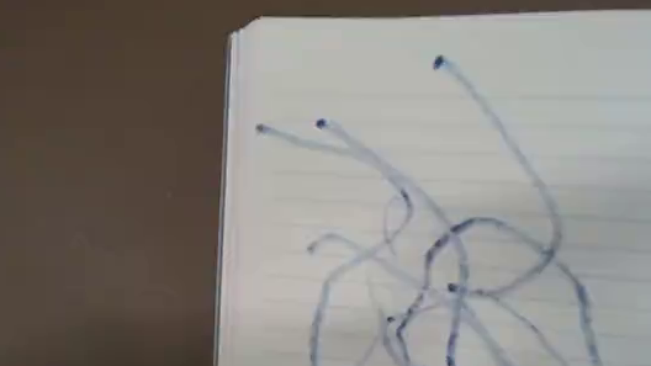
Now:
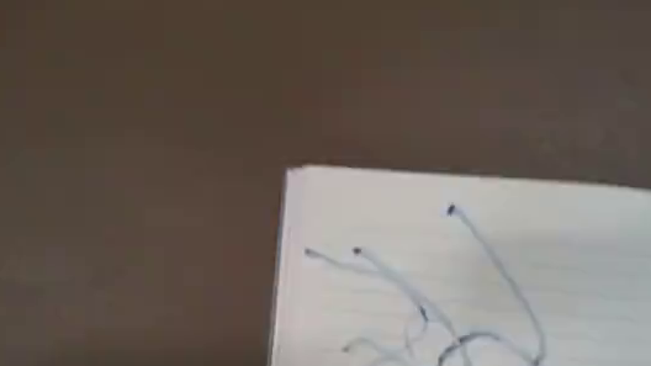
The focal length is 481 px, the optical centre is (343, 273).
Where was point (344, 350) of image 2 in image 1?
[309, 250]
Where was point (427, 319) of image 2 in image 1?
[411, 206]
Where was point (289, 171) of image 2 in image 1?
[233, 33]
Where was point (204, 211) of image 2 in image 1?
[132, 87]
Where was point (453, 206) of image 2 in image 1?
[441, 56]
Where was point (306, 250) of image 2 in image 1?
[258, 127]
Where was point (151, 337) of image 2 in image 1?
[77, 246]
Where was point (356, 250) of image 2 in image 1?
[321, 123]
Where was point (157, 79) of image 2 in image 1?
out of view
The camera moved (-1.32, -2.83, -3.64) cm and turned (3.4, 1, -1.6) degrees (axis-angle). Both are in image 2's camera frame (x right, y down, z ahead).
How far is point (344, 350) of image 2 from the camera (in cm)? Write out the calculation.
In image 1: (309, 250)
Lens distortion: small
With the camera's turn undone = (309, 250) rotated by (-3.4, -1, 1.6) degrees = (301, 277)
Parallax in y = 277 - 350 = -73 px
Pixels from centre = 277 - 273 = 4 px
Depth = (focal length * move down - pixels from centre * move ahead) / parallax = (481 * (-2.83) - 4 * (-3.64)) / (-73) = (-1361.23 - (-14.56)) / (-73) = -1346.67 / (-73) = 18.4 cm
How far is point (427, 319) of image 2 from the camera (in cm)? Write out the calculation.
In image 1: (411, 206)
Lens distortion: small
With the camera's turn undone = (411, 206) rotated by (-3.4, -1, 1.6) degrees = (403, 237)
Parallax in y = 237 - 319 = -82 px
Pixels from centre = 237 - 273 = -36 px
Depth = (focal length * move down - pixels from centre * move ahead) / parallax = (481 * (-2.83) - (-36) * (-3.64)) / (-82) = (-1361.23 - 131.04) / (-82) = -1492.27 / (-82) = 18.2 cm
